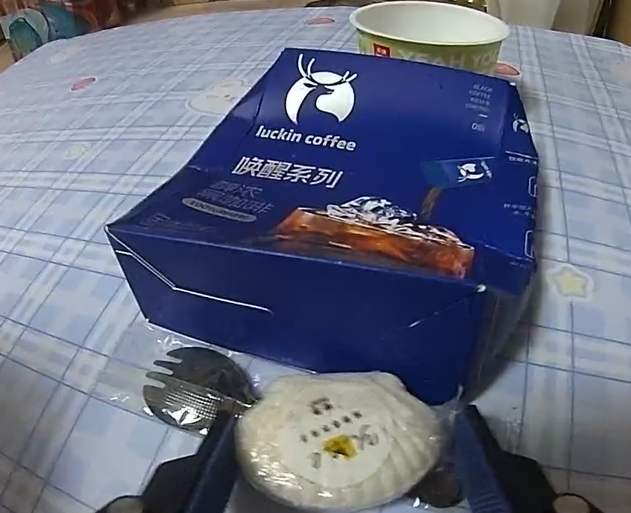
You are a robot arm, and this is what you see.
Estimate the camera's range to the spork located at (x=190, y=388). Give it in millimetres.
The depth is 138 mm.
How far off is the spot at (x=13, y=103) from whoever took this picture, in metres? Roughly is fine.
0.38 m from the camera.
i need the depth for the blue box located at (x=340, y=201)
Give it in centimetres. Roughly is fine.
17 cm, roughly.
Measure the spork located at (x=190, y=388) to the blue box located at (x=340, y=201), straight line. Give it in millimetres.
About 86 mm apart.
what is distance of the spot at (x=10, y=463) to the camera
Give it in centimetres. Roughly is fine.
12 cm.
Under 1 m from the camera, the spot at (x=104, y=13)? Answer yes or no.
Yes
